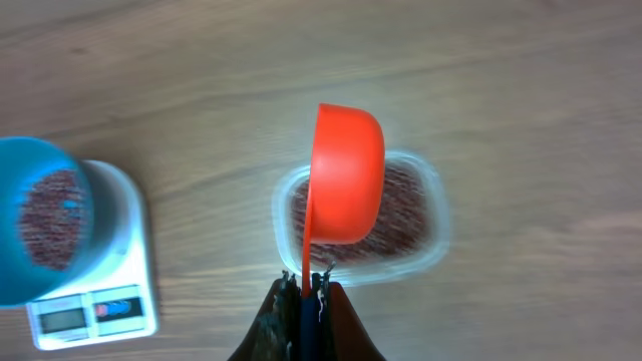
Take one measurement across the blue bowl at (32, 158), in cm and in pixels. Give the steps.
Actual size ~ 16.0 cm
Edge pixels: (46, 142), (46, 293)
Size in pixels = 293 - 142 = 151 px
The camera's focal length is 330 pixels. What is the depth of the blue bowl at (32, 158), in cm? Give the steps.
Depth = focal length * actual size / size in pixels = 330 * 16.0 / 151 = 35.0 cm
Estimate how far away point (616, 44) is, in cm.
36.4
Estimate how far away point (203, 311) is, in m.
0.388
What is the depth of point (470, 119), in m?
0.374
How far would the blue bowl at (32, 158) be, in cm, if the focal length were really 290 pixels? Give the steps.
Depth = focal length * actual size / size in pixels = 290 * 16.0 / 151 = 30.7 cm
